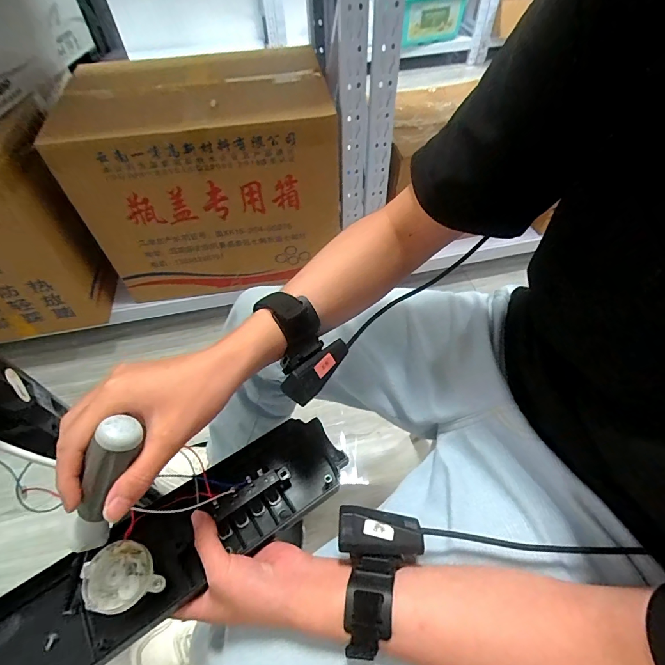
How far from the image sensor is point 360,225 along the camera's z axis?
37.7 centimetres

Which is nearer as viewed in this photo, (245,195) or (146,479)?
(146,479)

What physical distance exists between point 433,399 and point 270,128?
616mm

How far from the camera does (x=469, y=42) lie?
88.32 inches

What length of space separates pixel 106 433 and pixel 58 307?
0.993 meters

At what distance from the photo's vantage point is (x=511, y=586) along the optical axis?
0.947ft

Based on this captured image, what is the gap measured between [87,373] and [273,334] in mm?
1122

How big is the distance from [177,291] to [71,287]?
25.2cm

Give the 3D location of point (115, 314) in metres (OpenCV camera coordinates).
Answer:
(-0.625, -0.051, 1.121)

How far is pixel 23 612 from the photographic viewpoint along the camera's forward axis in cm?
32.0

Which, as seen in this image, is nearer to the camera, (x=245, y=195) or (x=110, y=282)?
(x=245, y=195)

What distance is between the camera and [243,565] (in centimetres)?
31.6

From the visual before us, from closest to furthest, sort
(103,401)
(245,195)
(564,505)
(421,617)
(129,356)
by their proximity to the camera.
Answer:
(103,401) → (421,617) → (564,505) → (245,195) → (129,356)

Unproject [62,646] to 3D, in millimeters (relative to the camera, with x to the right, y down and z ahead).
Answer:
(-220, 256, 317)

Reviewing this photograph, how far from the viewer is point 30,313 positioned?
3.335 ft

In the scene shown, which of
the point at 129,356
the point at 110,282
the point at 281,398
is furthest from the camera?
the point at 129,356

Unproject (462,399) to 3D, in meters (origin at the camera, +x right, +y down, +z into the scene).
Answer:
(0.142, 0.074, 0.426)

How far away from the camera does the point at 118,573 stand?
31.7 cm

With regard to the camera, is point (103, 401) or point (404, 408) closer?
point (103, 401)

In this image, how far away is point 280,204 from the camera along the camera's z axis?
2.998 ft

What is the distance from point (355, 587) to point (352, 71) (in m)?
0.801

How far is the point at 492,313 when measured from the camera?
0.467m

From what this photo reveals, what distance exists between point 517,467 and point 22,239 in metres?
1.025
